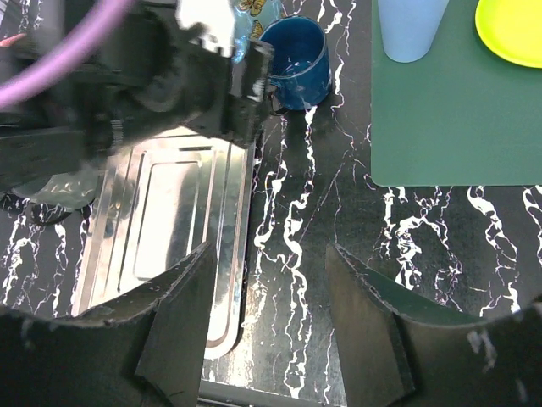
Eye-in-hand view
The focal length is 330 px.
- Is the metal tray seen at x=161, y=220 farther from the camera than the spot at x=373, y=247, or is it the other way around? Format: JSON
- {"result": "metal tray seen at x=161, y=220"}
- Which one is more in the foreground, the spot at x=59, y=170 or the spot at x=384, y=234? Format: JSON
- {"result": "spot at x=59, y=170"}
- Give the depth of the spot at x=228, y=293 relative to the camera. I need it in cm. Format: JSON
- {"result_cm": 42.7}
